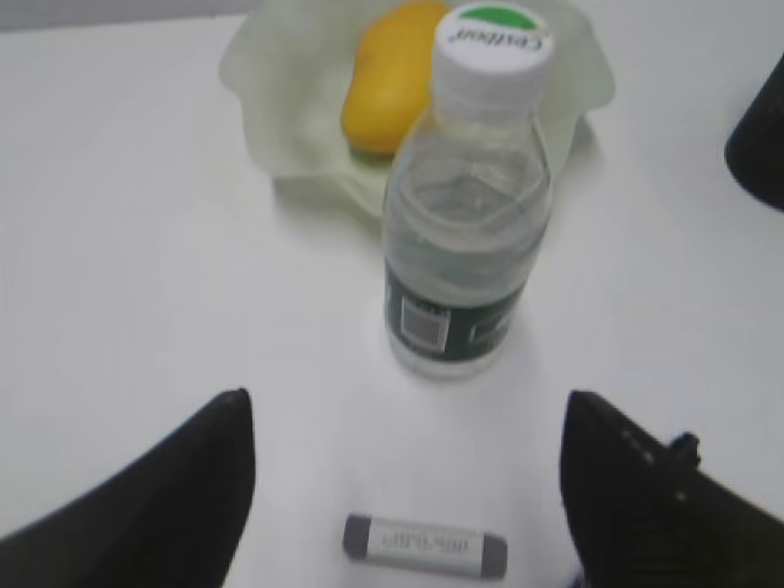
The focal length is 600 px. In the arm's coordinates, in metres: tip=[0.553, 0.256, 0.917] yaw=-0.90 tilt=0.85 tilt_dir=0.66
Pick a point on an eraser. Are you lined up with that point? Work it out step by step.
Eraser: pixel (463, 551)
Where the gripper would land if it went straight down: (394, 520)
Gap right in the picture ~ 0.028 m
Gap up in the picture ~ -0.010 m
Picture right, in the arm's axes = (cos(yaw), sin(yaw)) = (cos(-0.90), sin(-0.90)) = (0.622, -0.783)
Picture up, in the arm's axes = (-sin(yaw), cos(yaw)) = (0.783, 0.622)
Move = gap right * picture right + gap up * picture up = 0.028 * (0.622, -0.783) + (-0.010) * (0.783, 0.622) = (0.010, -0.028) m
Target = tip + move = (0.553, 0.256) + (0.010, -0.028) = (0.563, 0.228) m
Distance to move = sqrt(0.010**2 + (-0.028)**2) = 0.030 m
Lined up (within 0.02 m)? 0.030 >= 0.02, so no
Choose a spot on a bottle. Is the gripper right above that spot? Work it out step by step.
Bottle: pixel (467, 202)
Where the gripper would land if it went straight down: (394, 520)
Gap right in the picture ~ 0.020 m
Gap up in the picture ~ 0.081 m
Picture right, in the arm's axes = (cos(yaw), sin(yaw)) = (cos(-0.90), sin(-0.90)) = (0.622, -0.783)
Picture up, in the arm's axes = (-sin(yaw), cos(yaw)) = (0.783, 0.622)
Move = gap right * picture right + gap up * picture up = 0.020 * (0.622, -0.783) + 0.081 * (0.783, 0.622) = (0.076, 0.035) m
Target = tip + move = (0.553, 0.256) + (0.076, 0.035) = (0.629, 0.291) m
Distance to move = sqrt(0.076**2 + 0.035**2) = 0.084 m
Lined up (within 0.02 m)? 0.084 >= 0.02, so no
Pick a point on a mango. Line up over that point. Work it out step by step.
Mango: pixel (387, 97)
Where the gripper would land if it went straight down: (394, 520)
Gap right in the picture ~ -0.006 m
Gap up in the picture ~ 0.206 m
Picture right, in the arm's axes = (cos(yaw), sin(yaw)) = (cos(-0.90), sin(-0.90)) = (0.622, -0.783)
Picture up, in the arm's axes = (-sin(yaw), cos(yaw)) = (0.783, 0.622)
Move = gap right * picture right + gap up * picture up = -0.006 * (0.622, -0.783) + 0.206 * (0.783, 0.622) = (0.158, 0.133) m
Target = tip + move = (0.553, 0.256) + (0.158, 0.133) = (0.711, 0.389) m
Distance to move = sqrt(0.158**2 + 0.133**2) = 0.207 m
Lined up before moving (within 0.02 m)? 0.207 >= 0.02, so no
